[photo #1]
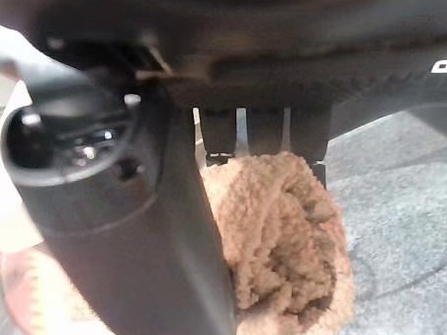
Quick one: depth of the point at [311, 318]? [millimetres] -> 93 millimetres
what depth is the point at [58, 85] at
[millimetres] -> 59 millimetres
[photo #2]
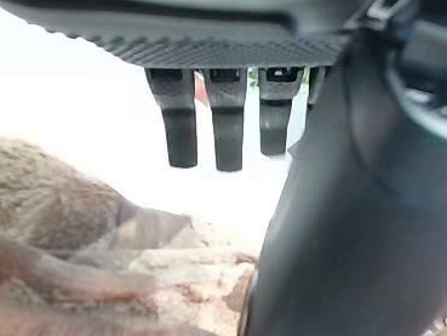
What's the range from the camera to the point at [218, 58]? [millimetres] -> 78 millimetres
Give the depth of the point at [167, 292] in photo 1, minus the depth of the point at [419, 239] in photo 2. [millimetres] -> 24 millimetres
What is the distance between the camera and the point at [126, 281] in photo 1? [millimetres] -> 69 millimetres
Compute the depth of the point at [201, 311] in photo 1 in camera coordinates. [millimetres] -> 79 millimetres
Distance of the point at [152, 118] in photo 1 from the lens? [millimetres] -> 62 millimetres
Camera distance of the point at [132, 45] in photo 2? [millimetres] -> 71 millimetres
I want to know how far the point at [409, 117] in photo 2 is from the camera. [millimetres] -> 43 millimetres
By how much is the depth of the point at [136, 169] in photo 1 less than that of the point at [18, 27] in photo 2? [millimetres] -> 147 millimetres
